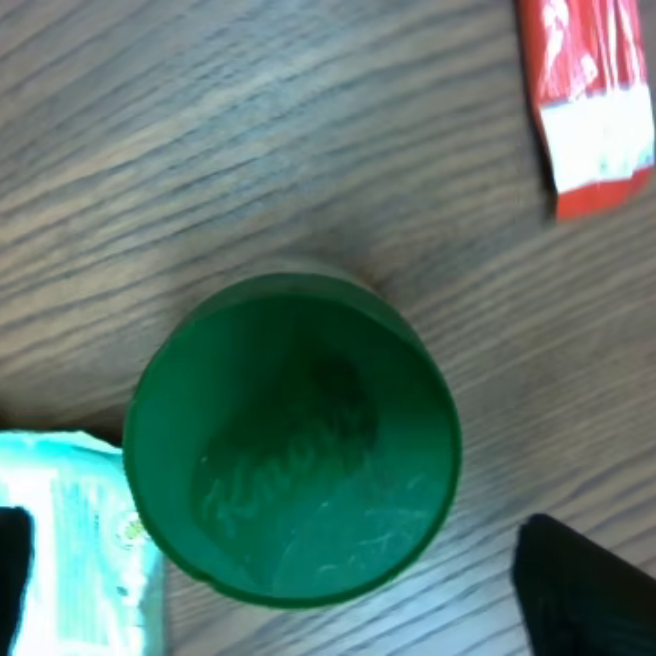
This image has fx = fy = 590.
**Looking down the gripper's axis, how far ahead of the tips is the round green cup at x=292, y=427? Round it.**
2 centimeters.

